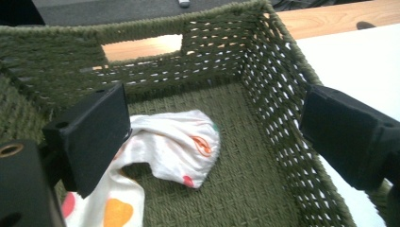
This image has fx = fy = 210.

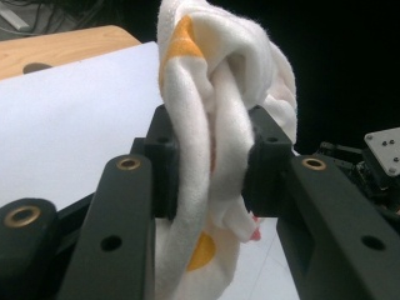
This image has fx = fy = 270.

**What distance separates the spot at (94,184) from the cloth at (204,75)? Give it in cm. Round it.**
24 cm

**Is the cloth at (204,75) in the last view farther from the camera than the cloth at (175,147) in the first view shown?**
no

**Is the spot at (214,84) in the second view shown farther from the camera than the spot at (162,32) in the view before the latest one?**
no

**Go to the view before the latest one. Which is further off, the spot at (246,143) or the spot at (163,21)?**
the spot at (246,143)

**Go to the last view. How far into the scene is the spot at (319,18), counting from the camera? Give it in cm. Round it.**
93 cm

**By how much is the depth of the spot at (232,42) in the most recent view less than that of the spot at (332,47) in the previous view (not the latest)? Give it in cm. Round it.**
27 cm

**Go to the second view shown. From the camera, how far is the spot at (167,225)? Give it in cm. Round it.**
9 cm

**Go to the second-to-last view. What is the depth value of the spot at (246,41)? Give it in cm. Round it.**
25 cm

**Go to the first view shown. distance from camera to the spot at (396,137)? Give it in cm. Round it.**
6 cm

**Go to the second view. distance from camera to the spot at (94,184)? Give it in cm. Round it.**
29 cm

